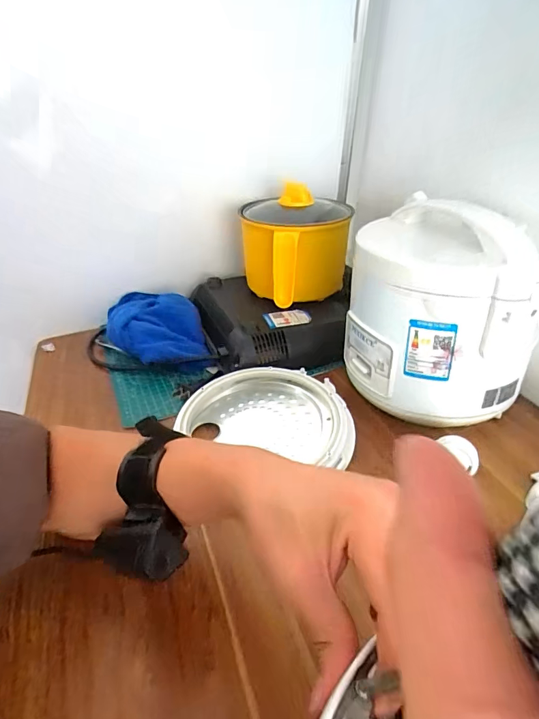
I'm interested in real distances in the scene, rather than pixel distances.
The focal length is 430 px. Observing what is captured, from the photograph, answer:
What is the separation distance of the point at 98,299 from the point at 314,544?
559mm

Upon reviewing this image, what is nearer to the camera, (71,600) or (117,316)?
(71,600)

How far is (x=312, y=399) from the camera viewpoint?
20.62 inches

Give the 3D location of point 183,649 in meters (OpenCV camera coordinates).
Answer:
(-0.062, 0.210, 0.313)

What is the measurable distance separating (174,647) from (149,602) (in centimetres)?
3.9

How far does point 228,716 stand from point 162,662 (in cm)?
5.8

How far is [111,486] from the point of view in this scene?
341mm

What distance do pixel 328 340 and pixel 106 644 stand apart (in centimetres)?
43.8

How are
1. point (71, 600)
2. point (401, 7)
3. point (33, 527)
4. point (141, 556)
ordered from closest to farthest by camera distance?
point (141, 556)
point (33, 527)
point (71, 600)
point (401, 7)

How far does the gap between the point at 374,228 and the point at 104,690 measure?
49.8cm

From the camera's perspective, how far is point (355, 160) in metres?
0.838

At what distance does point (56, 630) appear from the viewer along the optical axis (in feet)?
1.069

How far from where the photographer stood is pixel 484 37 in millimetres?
686

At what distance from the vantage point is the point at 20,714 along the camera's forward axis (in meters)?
0.285

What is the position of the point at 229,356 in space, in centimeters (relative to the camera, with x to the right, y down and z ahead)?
(-5.5, -0.4, 59.9)

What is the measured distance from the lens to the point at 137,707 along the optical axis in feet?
0.933

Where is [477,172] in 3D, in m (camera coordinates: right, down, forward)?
(0.434, -0.388, 0.902)

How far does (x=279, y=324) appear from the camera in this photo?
62.4cm

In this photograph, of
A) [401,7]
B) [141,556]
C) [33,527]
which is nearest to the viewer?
[141,556]

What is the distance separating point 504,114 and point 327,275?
52.5cm

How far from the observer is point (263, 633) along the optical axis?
321 millimetres

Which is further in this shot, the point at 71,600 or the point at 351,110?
the point at 351,110

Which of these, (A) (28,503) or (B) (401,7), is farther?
(B) (401,7)
